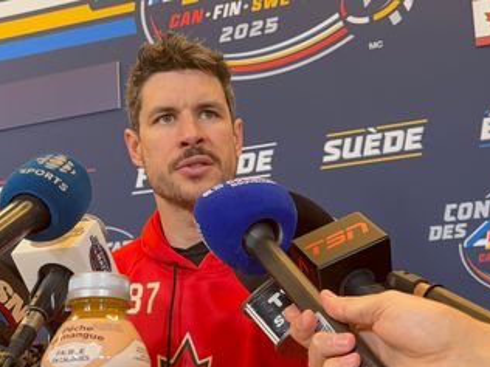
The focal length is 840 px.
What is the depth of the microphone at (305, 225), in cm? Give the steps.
Edges: (313, 200), (263, 331)
Actual size parallel to the image plane ~ 13.1 cm
Size in pixels = sqrt((313 - 263)**2 + (331 - 200)**2) = 140 px
Distance from the camera = focal length * actual size / size in pixels = 840 * 13.1 / 140 = 78.6 cm
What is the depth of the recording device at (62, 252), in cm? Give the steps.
Edges: (15, 267), (106, 240)
Actual size parallel to the image plane ~ 11.6 cm
Size in pixels = sqrt((106 - 15)**2 + (267 - 240)**2) = 95 px
Distance from the camera = focal length * actual size / size in pixels = 840 * 11.6 / 95 = 102.6 cm
